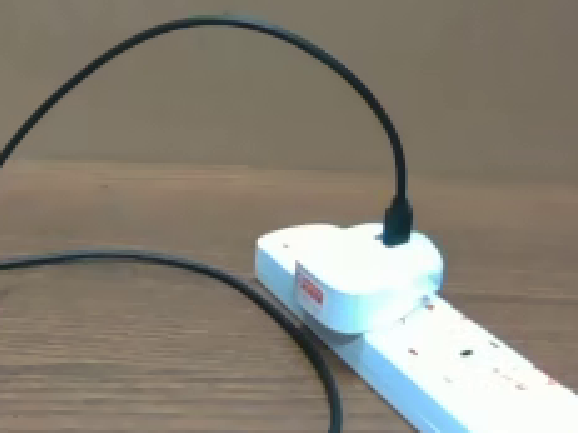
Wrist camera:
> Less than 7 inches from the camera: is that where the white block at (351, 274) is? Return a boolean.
false
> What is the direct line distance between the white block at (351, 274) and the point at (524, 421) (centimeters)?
9 centimeters
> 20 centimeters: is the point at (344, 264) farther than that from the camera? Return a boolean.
true
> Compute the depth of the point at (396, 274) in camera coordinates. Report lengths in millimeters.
398 millimeters
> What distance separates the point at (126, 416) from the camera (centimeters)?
37 centimeters
